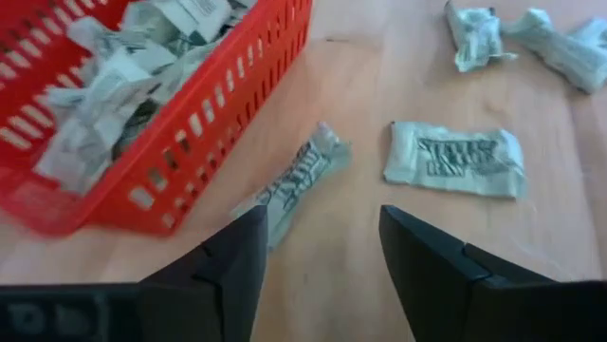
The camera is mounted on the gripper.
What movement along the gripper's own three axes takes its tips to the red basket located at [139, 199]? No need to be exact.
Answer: 58 mm to the left; 16 mm up; 14 mm back.
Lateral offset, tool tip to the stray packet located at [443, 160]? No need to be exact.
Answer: 48 mm to the right.
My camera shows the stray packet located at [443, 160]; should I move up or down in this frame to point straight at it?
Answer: Up.
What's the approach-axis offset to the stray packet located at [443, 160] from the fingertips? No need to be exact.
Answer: About 25 mm.
